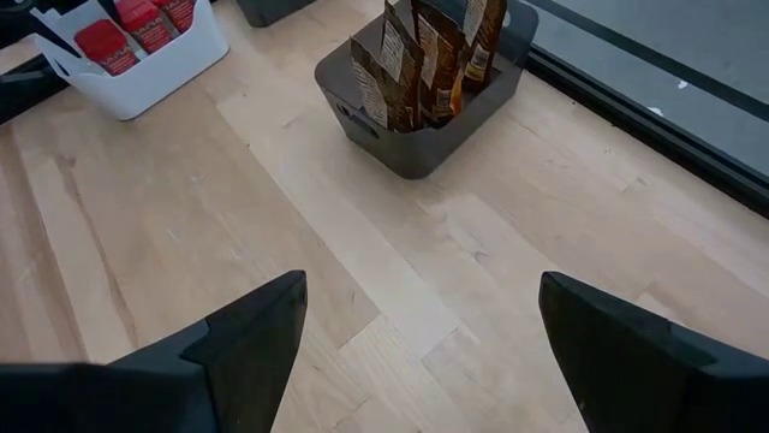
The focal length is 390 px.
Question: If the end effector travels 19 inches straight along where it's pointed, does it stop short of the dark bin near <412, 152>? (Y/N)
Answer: N

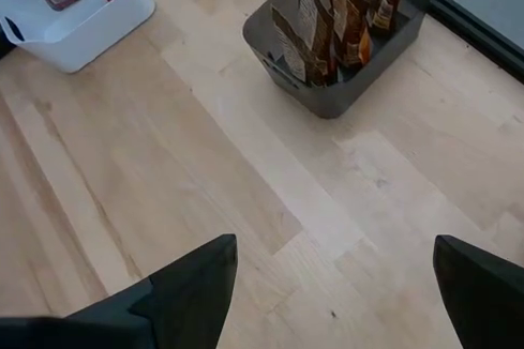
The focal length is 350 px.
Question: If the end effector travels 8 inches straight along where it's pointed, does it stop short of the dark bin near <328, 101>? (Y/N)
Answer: Y

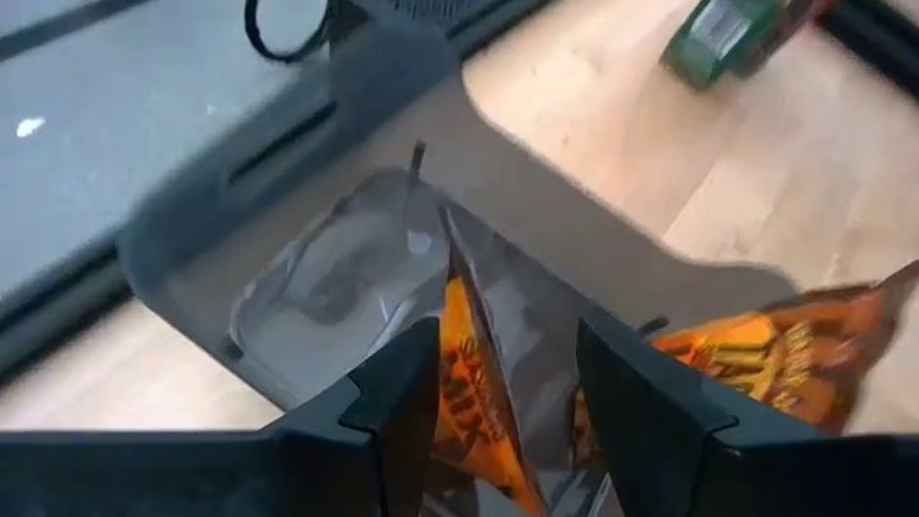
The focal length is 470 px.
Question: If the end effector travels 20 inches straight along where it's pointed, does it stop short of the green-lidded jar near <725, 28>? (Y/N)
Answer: N

